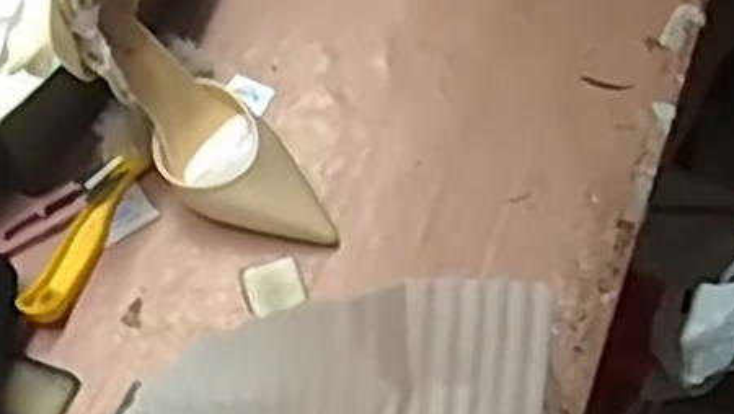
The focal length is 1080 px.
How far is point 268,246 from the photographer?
29.66 inches

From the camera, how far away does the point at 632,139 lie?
78.8 centimetres

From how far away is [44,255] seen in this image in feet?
2.48

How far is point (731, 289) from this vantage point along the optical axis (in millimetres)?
851

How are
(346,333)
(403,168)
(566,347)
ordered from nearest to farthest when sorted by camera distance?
(346,333) → (566,347) → (403,168)

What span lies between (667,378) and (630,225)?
0.544 feet

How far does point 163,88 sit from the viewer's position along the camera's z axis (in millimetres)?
739

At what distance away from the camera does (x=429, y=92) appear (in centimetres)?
81.9

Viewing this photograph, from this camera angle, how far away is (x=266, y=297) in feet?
2.43

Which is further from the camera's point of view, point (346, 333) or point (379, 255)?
point (379, 255)

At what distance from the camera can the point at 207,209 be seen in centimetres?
75.1

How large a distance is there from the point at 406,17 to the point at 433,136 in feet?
0.35

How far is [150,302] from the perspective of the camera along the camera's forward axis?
0.74 m

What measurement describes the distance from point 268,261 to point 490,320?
22.7cm

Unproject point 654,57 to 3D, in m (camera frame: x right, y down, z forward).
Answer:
(0.221, -0.115, 0.823)

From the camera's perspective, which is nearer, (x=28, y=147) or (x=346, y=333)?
(x=346, y=333)

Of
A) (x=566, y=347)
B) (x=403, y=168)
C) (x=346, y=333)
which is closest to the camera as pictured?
(x=346, y=333)

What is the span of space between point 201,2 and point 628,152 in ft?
1.17

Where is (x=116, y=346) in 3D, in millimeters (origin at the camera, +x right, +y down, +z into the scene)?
(-165, 92, 727)

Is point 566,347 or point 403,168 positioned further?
point 403,168

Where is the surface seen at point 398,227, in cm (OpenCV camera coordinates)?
(2.3, 1.4, 77.1)

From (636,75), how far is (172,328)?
0.39 meters

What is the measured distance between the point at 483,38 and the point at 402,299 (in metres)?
0.34
